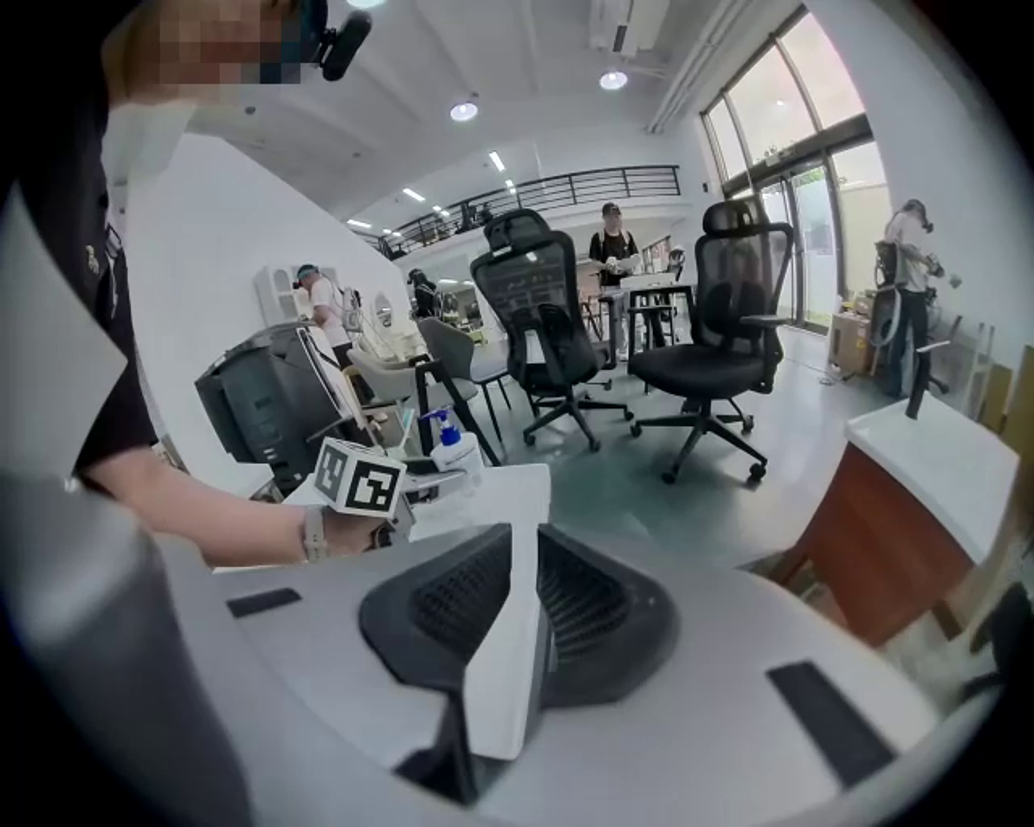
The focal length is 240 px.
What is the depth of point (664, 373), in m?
0.850
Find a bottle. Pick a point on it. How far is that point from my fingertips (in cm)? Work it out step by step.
Where the fingertips would meet: at (510, 521), depth ~ 10.7 cm
Bottle: at (458, 453), depth ~ 34.6 cm
Forward = object depth - fingertip depth = 34.6 - 10.7 = 23.9 cm
Right of the fingertips ~ -9.2 cm
Down from the fingertips ~ 1.5 cm
Straight-line distance = sqrt(forward**2 + right**2 + down**2) = sqrt(23.9**2 + (-9.2)**2 + 1.5**2) = 25.7 cm
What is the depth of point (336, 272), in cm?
239.3
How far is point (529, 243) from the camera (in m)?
0.816
